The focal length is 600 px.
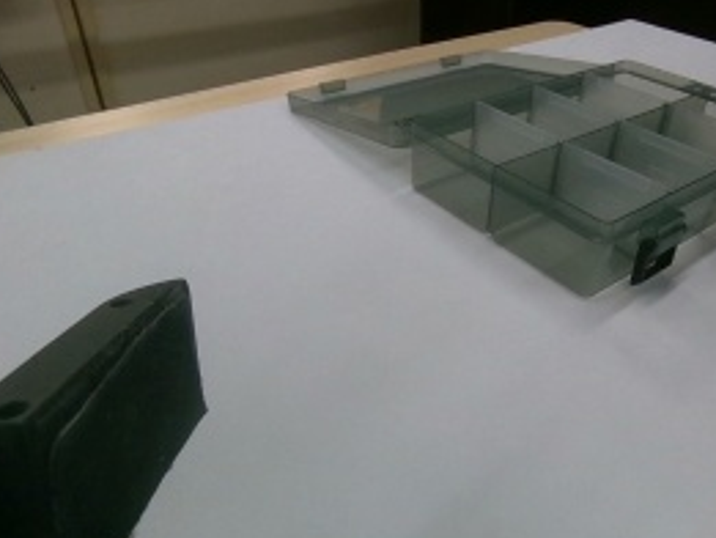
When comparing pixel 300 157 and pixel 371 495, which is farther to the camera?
pixel 300 157

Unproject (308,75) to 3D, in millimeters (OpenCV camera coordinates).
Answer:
(-45, -179, 554)

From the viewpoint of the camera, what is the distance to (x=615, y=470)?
0.624 ft

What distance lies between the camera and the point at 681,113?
336 millimetres

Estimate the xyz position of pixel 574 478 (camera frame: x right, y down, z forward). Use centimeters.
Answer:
(7.1, 6.8, 18.8)

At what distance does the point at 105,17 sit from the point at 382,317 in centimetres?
139.9

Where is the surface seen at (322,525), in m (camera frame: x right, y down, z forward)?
(-0.010, 0.077, 0.179)

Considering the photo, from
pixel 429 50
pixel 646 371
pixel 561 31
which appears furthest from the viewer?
pixel 561 31

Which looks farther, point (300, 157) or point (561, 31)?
point (561, 31)

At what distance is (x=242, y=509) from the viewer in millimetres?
185

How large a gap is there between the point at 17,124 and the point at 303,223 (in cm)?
129.9

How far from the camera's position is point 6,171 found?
14.16 inches

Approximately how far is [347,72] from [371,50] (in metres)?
1.41

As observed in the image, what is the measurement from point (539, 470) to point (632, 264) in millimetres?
118

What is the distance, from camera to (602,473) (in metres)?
0.19

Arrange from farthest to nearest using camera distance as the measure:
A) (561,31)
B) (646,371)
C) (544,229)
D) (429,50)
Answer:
(561,31)
(429,50)
(544,229)
(646,371)

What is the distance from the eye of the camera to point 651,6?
1.09 m

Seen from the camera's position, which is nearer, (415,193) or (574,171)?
(574,171)

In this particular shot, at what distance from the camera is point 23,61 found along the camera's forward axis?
132.0cm

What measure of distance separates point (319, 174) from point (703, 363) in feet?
0.74

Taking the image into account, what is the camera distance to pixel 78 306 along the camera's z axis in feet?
0.86

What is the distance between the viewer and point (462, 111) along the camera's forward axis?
0.34 meters

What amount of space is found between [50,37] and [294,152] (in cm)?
121.3
